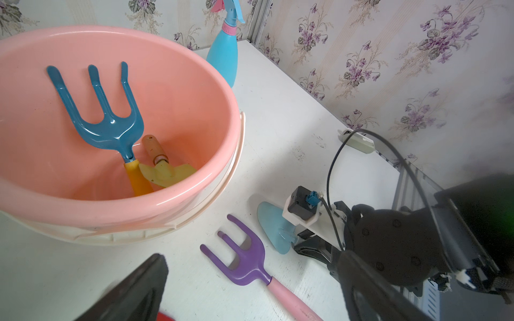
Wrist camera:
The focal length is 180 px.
Picture a shutter sliding down over the image from the top. Which gets covered first: the blue plastic spray bottle at pixel (222, 56) or the light-blue plastic trowel?

the blue plastic spray bottle

From the camera's view, which side of the light-blue plastic trowel, right or left, is farther from the gripper?

right

